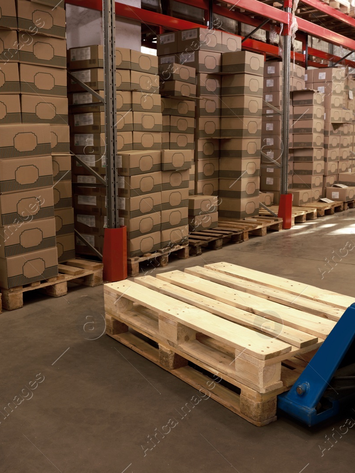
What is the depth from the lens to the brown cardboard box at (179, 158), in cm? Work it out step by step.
Edge pixels: (161, 160), (193, 160)
Physical size parallel to the image plane ≈ 36.3 cm
Size in the image = 193 − 161 = 32 px
Focal length ≈ 510 px
Depth = focal length × physical size ÷ size in the image = 510 × 36.3 ÷ 32 = 578.5 cm
